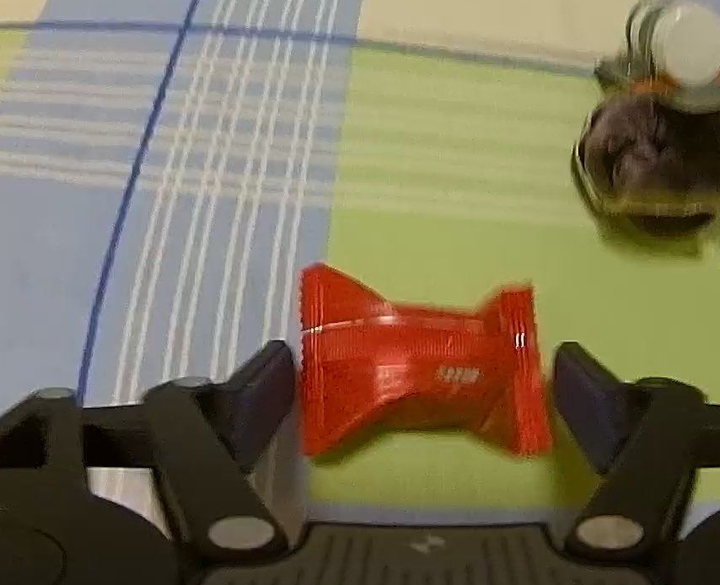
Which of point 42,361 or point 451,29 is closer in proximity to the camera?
point 42,361

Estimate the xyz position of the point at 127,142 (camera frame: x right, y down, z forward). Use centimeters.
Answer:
(-8.7, -5.3, 21.8)

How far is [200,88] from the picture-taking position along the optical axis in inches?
8.96

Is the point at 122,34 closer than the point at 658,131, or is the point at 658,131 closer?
the point at 658,131

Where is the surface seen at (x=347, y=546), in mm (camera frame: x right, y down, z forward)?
(-2, 27, 64)

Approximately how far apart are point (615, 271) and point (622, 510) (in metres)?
0.152

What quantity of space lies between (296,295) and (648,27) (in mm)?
163

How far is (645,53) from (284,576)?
0.223 meters

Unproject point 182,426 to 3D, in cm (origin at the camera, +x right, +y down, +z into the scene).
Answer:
(-2.7, 2.1, 9.2)

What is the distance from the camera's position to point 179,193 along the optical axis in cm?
21.0

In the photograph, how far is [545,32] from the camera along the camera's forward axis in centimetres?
24.5

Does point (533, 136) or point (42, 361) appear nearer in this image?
point (42, 361)

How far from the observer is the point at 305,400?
0.156m

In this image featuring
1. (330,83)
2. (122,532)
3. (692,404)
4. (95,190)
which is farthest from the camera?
(330,83)

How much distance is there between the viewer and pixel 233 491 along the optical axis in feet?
0.247

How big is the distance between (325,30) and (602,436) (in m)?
0.197

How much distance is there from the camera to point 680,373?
189 mm

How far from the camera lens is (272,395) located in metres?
0.133

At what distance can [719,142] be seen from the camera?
186mm

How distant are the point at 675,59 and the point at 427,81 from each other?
97mm

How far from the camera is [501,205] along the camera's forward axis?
0.213m

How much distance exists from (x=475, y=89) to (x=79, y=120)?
15.6cm

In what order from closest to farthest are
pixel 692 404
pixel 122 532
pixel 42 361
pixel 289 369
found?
pixel 122 532 < pixel 692 404 < pixel 289 369 < pixel 42 361
